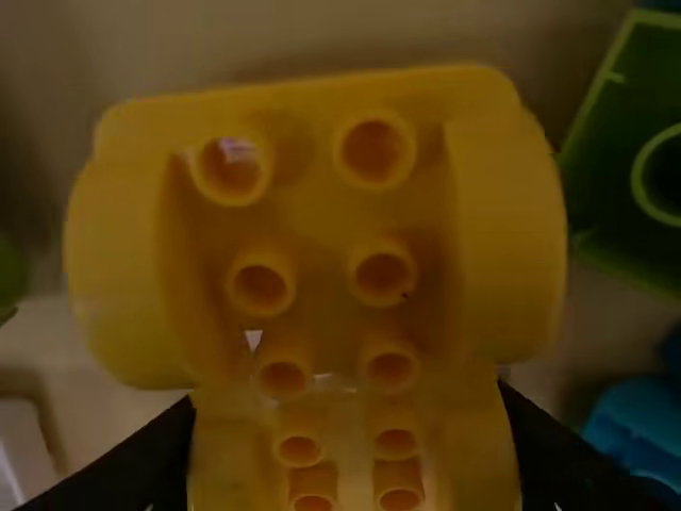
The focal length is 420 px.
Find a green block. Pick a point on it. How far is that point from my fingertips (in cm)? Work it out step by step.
Where the fingertips would meet: at (351, 410), depth ≈ 9.5 cm
Green block: at (620, 157), depth ≈ 6.0 cm
Forward = object depth - fingertip depth = 6.0 - 9.5 = -3.5 cm
Right of the fingertips ≈ 3.9 cm
Down from the fingertips ≈ -4.9 cm
Straight-line distance = √(forward² + right² + down²) = √((-3.5)² + 3.9² + (-4.9)²) = 7.2 cm
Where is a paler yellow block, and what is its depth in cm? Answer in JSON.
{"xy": [367, 220], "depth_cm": 5.7}
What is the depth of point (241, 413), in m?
0.073
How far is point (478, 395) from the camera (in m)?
0.070
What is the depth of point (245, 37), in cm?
6.0
